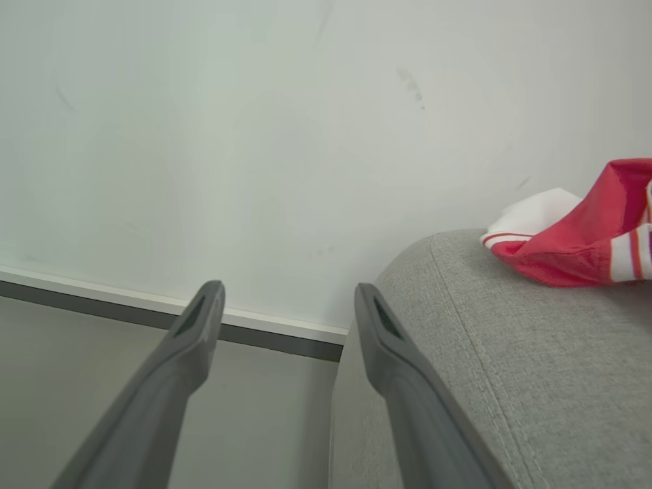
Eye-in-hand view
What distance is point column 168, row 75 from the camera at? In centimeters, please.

About 38.2 centimetres

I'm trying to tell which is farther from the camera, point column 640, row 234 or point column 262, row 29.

Point column 262, row 29

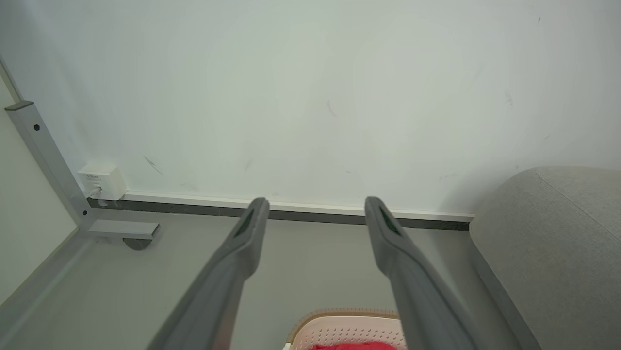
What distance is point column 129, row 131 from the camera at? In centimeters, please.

About 60.2 centimetres

